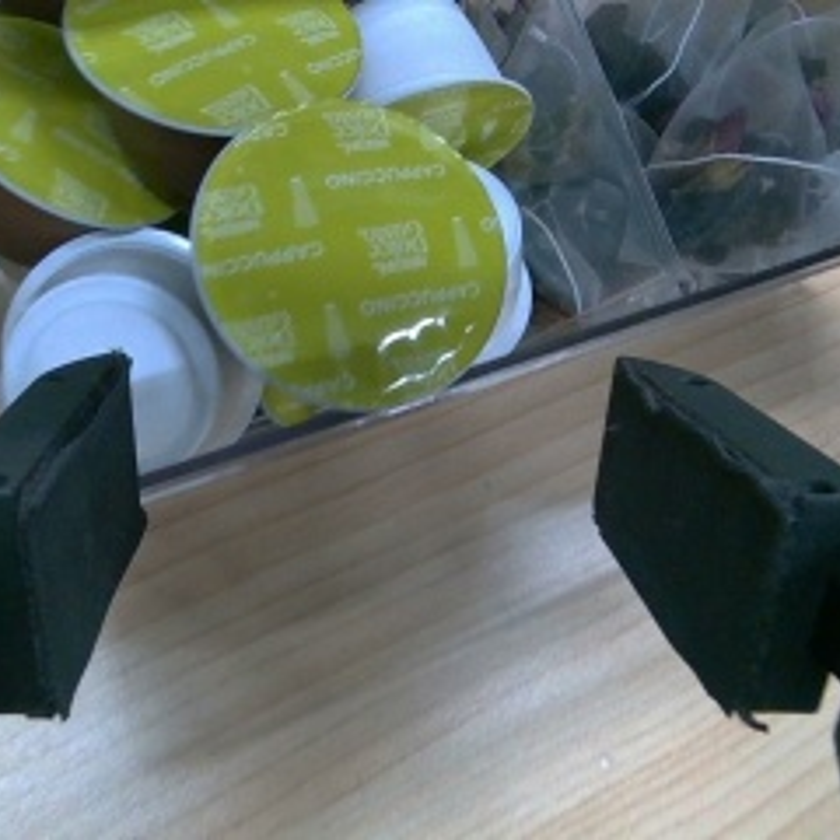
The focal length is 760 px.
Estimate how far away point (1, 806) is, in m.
0.156
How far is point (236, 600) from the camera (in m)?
0.184
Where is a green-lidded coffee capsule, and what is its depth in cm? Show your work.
Position in the image: (351, 253)
Edge pixels: (274, 121), (440, 389)
Apparent size = √((440 − 274)² + (389 − 121)²) = 315 px
Real size ≈ 5.1 cm
Distance = focal length × real size / apparent size = 760 × 5.1 / 315 = 12.3 cm
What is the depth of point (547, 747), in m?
0.167
